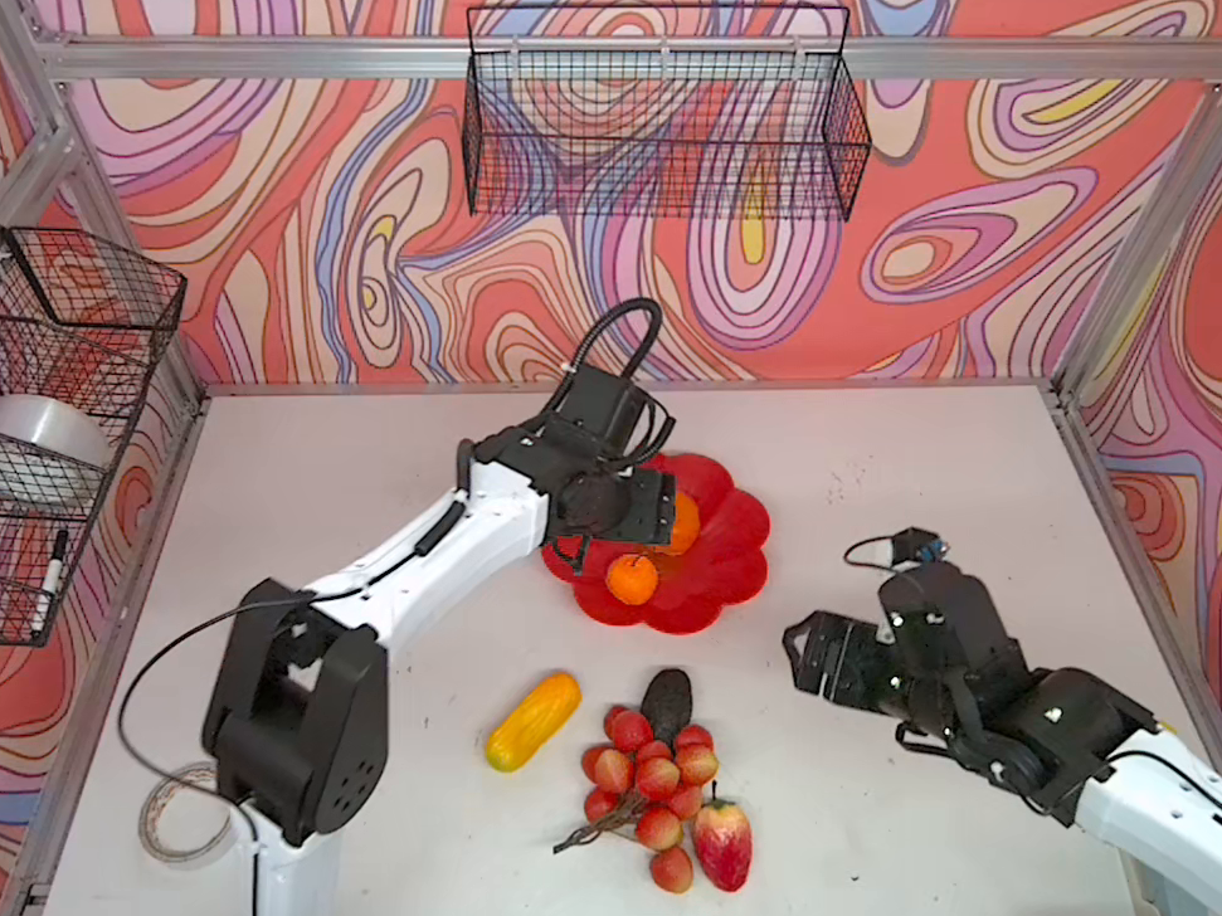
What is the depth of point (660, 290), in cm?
117.5
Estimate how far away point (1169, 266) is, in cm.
108.7
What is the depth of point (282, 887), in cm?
56.6
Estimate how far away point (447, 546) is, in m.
0.582
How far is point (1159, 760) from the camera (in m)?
0.498
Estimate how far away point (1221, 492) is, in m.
0.985
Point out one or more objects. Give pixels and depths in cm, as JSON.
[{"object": "dark fake avocado", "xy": [667, 701], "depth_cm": 90.6}, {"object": "red fake strawberry", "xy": [723, 834], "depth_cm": 82.0}, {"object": "aluminium frame back crossbar", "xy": [53, 57], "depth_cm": 90.7}, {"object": "red fake grape bunch", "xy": [641, 785], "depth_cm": 81.1}, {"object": "silver tape roll in basket", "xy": [25, 451], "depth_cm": 71.4}]
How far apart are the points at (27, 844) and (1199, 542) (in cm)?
126.5
